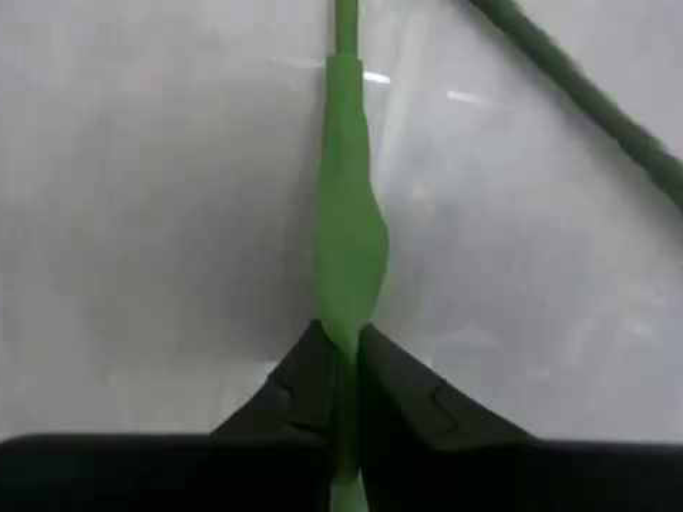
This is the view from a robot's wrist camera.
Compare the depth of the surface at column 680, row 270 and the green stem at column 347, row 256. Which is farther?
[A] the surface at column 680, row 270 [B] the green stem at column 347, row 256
[A] the surface at column 680, row 270
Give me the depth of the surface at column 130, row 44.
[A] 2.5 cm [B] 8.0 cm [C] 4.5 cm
[B] 8.0 cm
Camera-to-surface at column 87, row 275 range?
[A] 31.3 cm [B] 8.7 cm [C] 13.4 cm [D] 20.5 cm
[B] 8.7 cm
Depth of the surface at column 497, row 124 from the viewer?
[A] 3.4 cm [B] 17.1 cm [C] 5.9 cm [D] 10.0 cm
[D] 10.0 cm
